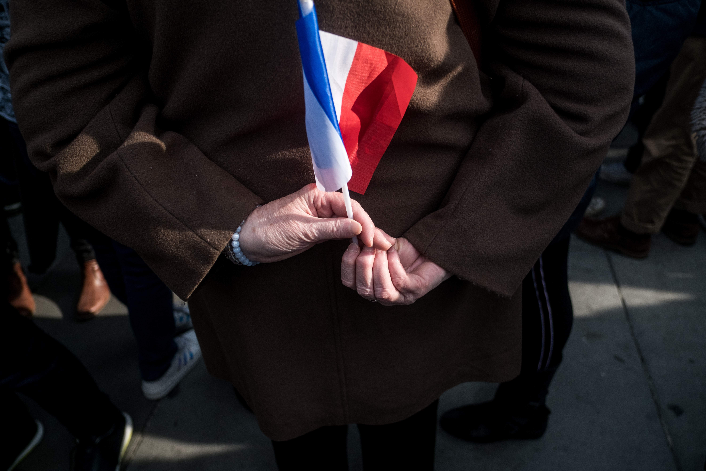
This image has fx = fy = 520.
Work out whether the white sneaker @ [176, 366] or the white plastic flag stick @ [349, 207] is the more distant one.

white sneaker

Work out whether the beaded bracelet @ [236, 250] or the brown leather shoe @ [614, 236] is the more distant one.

brown leather shoe

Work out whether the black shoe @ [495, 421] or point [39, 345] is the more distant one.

black shoe @ [495, 421]

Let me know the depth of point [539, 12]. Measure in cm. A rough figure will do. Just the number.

62

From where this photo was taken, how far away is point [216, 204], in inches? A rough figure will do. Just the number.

25

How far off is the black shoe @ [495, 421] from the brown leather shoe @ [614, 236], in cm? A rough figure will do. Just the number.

88

